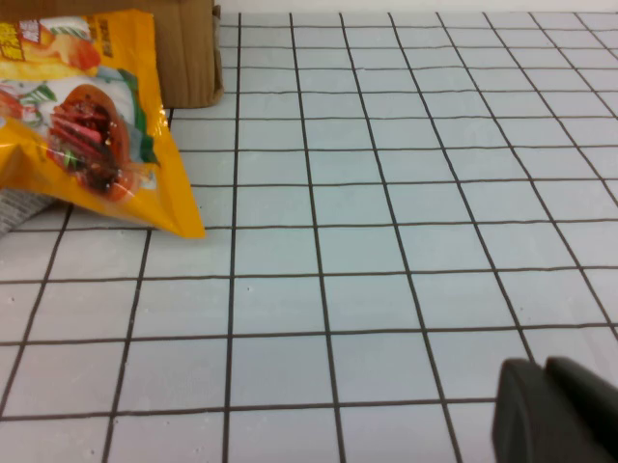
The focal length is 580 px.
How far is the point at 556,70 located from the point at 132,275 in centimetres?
39.4

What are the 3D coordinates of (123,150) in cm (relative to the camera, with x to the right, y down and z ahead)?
(-9.4, -4.8, 30.2)

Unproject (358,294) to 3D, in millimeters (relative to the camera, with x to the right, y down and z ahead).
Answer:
(27, 27, 309)

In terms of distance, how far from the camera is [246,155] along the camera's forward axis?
394 millimetres

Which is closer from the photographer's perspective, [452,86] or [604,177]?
[604,177]

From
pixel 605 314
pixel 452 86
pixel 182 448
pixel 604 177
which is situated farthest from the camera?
pixel 452 86

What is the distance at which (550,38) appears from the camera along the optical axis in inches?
21.63

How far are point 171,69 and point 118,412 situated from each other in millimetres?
243

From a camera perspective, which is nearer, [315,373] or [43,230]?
[315,373]

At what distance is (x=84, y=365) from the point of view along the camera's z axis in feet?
0.89

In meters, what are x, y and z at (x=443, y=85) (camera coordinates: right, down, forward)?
(0.110, -0.129, 0.475)

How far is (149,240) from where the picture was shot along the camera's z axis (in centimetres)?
33.1

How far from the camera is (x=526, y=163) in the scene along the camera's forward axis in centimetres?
40.2

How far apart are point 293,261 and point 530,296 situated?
0.13 m

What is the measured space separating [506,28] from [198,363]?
0.46 meters

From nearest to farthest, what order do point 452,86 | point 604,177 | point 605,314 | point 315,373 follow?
point 315,373
point 605,314
point 604,177
point 452,86

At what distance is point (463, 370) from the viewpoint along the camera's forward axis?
0.914 feet

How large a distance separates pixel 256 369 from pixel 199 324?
0.128 feet

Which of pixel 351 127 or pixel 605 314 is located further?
pixel 351 127

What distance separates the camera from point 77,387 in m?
0.26

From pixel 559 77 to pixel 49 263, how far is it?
0.42 metres

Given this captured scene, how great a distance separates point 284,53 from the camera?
50.3 centimetres

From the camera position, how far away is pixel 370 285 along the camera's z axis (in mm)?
314
